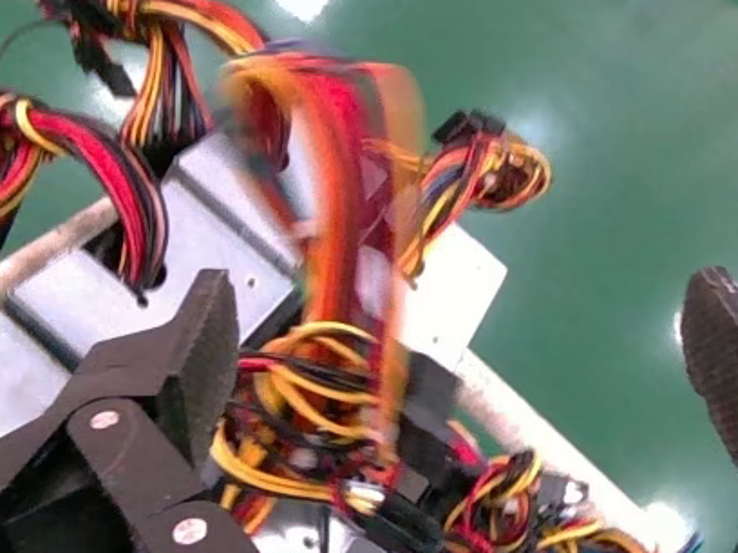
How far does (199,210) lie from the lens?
0.304 m

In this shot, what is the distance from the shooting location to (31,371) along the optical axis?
0.244 metres

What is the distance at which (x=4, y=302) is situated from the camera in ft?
0.841

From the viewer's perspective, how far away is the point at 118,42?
349mm

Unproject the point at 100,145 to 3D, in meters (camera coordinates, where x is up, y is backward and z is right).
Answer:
(0.045, -0.274, -0.092)

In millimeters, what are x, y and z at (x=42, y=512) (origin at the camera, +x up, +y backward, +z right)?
(-28, -97, -39)

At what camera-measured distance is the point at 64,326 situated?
255 millimetres

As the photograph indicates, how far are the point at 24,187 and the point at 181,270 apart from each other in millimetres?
64

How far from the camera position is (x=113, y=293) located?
268 mm

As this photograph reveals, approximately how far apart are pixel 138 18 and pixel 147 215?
0.384ft

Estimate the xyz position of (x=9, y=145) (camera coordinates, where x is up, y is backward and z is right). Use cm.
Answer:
(4.8, -29.2, -13.0)

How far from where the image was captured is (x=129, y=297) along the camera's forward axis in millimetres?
271

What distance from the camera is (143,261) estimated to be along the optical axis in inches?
10.76

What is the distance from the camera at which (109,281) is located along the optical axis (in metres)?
0.270
